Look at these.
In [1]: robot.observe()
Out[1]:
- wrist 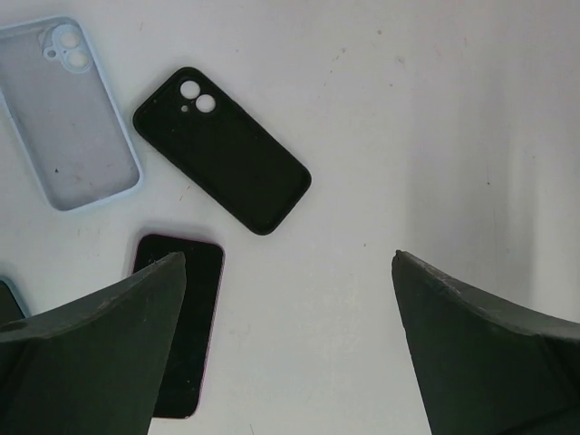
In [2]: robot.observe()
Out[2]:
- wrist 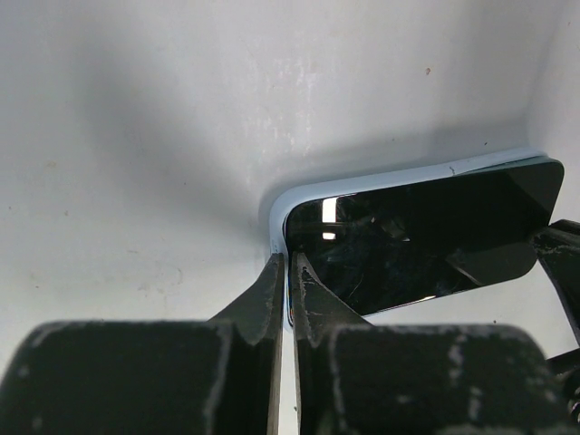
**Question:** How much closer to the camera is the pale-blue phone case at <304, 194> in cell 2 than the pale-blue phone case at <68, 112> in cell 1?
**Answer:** 5.4 in

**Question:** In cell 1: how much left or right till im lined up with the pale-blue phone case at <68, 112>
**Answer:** 6.9 in left

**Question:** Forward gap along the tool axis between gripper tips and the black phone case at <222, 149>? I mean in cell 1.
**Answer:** 6.2 in

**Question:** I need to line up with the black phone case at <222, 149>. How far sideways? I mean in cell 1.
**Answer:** 2.2 in left

